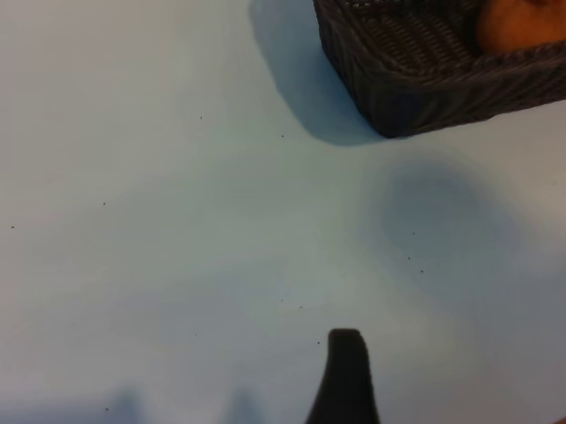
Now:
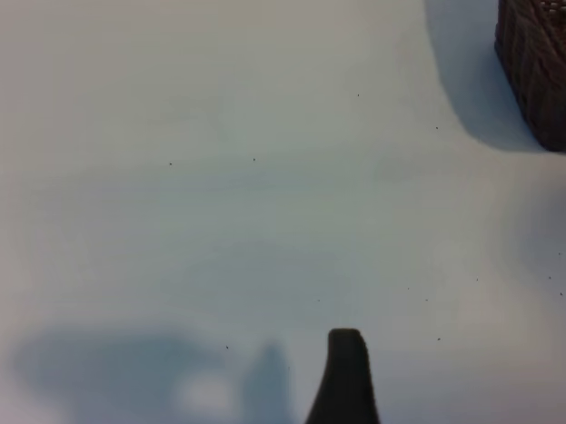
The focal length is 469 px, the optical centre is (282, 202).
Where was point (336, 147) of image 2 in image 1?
[185, 174]
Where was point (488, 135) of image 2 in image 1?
[330, 134]
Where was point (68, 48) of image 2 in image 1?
out of view
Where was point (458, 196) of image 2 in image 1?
[311, 199]
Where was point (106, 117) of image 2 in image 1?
out of view
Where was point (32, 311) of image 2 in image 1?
out of view
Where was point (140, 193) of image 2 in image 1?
out of view
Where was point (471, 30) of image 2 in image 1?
[299, 34]
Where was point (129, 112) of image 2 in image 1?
out of view
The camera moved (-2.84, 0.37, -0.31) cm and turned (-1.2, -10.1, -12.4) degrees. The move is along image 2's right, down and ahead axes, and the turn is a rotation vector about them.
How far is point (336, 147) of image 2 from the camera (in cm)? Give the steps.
Same point in image 1: (185, 174)
Lens distortion: small
With the camera's turn undone = (185, 174) rotated by (1.2, 10.1, 12.4) degrees = (277, 154)
Shift in x = 277 - 336 = -59 px
Pixels from centre = 277 - 282 = -5 px
Depth = (focal length * move right - pixels from centre * move ahead) / shift = (469 * (-2.84) - (-5) * (-0.31)) / (-59) = (-1331.96 - 1.55) / (-59) = -1333.51 / (-59) = 22.6 cm
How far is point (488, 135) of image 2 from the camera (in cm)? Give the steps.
Same point in image 1: (330, 134)
Lens distortion: small
With the camera's turn undone = (330, 134) rotated by (1.2, 10.1, 12.4) degrees = (431, 143)
Shift in x = 431 - 488 = -57 px
Pixels from centre = 431 - 282 = 149 px
Depth = (focal length * move right - pixels from centre * move ahead) / shift = (469 * (-2.84) - 149 * (-0.31)) / (-57) = (-1331.96 - (-46.19)) / (-57) = -1285.77 / (-57) = 22.6 cm
